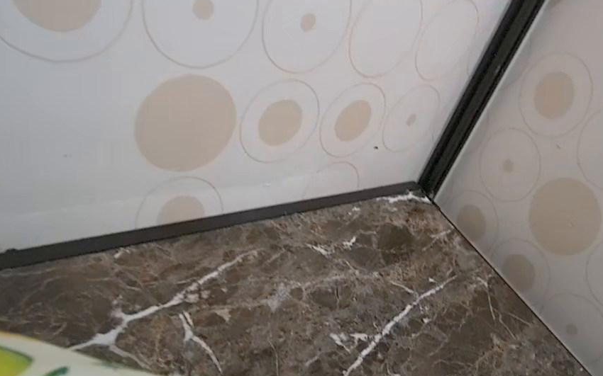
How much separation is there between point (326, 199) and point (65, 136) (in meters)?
0.324

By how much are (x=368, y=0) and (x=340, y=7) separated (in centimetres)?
3.7

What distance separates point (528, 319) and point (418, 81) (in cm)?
33.9

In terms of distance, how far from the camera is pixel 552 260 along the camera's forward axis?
0.653 meters

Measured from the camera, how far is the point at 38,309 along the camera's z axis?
43.1 cm

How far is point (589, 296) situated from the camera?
2.005ft

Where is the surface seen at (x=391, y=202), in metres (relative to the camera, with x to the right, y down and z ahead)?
(0.137, 0.023, 0.704)

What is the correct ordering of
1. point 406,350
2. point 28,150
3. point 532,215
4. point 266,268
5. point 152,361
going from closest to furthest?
point 152,361, point 28,150, point 406,350, point 266,268, point 532,215

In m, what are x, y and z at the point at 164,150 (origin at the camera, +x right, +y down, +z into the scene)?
(-0.135, -0.031, 0.530)

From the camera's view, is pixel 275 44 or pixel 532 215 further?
pixel 532 215

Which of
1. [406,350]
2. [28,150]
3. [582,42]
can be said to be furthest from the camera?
[582,42]

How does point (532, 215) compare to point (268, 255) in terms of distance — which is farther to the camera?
point (532, 215)

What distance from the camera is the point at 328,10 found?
1.719 ft

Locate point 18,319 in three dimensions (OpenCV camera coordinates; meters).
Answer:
(-0.229, 0.106, 0.419)

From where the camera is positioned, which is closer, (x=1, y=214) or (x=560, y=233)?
(x=1, y=214)

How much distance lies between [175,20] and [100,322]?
0.253 m

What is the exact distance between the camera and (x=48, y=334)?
41.6 cm

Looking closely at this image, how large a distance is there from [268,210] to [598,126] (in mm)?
441

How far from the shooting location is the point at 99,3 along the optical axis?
0.420m

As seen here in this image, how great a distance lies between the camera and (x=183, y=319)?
45.9cm

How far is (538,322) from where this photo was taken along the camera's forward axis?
59.5 centimetres

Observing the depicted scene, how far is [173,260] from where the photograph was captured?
0.512 metres

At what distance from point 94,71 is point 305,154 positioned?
0.870 feet
